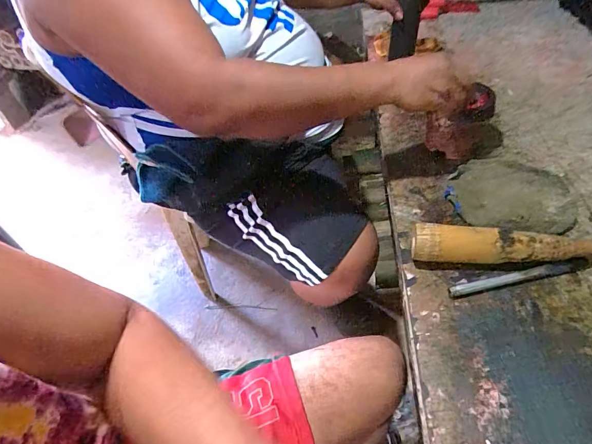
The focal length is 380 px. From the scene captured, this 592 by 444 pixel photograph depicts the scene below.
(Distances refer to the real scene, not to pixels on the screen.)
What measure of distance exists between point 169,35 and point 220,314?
858 millimetres

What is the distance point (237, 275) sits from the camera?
47.81 inches

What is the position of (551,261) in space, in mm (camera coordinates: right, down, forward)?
(329, 51, 459)

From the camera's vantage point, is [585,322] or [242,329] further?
[242,329]

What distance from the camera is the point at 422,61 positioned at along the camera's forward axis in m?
0.494

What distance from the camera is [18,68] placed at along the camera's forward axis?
1.717 m

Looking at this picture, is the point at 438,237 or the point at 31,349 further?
the point at 438,237

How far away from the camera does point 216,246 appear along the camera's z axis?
126.6 centimetres

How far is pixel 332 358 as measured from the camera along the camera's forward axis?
1.525 feet

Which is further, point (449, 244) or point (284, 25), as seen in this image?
point (284, 25)

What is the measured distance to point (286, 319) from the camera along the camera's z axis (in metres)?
1.105

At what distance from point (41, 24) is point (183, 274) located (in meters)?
0.829

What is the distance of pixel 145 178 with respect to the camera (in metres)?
0.659

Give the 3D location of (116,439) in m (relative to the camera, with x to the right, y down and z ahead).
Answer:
(-0.149, 0.182, 0.328)

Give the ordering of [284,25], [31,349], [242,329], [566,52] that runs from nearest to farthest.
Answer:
[31,349], [284,25], [566,52], [242,329]

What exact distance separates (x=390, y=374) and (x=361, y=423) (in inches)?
2.58

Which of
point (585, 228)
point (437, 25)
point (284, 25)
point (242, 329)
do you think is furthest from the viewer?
point (242, 329)

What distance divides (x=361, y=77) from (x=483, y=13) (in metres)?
0.730

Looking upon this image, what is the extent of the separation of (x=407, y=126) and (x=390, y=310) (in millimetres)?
547

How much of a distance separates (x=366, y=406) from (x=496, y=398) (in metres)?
0.143

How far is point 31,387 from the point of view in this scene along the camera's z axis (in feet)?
0.754

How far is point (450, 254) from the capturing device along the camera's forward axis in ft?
1.560

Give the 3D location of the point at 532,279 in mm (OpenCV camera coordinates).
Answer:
(302, 74, 457)
